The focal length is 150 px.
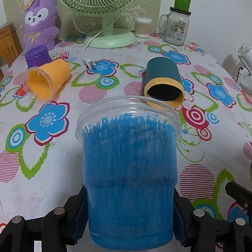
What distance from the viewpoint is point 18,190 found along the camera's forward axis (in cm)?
15.7

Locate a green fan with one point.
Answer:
[101,5]

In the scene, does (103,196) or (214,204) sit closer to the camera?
(103,196)

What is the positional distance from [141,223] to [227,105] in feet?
1.049

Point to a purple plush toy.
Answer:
(40, 27)

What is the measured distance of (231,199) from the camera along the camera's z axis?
15.9 cm

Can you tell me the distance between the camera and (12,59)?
432 mm

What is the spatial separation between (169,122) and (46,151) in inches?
7.17

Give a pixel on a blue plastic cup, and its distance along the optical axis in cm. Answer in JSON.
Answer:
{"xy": [128, 173], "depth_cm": 7.6}

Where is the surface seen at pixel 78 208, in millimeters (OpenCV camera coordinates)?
(-29, 49, 77)

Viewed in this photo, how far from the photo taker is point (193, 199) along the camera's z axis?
0.534ft

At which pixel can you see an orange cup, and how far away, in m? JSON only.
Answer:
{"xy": [50, 79], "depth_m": 0.221}

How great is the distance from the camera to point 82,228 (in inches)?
2.93

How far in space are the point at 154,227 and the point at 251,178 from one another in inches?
9.02

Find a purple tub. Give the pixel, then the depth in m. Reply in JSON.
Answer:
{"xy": [39, 56], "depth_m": 0.248}

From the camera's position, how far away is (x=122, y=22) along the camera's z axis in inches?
19.19

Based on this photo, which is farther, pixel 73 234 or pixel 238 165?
pixel 238 165

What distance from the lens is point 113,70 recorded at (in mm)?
325

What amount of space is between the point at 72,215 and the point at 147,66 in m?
0.273

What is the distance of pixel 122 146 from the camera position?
0.081 m

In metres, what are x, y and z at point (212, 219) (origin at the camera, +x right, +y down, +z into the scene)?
(0.049, 0.051, 0.062)

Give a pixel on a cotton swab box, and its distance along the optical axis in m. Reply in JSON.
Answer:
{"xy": [142, 27], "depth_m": 0.446}

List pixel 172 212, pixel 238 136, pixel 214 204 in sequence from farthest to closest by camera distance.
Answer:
pixel 238 136
pixel 214 204
pixel 172 212
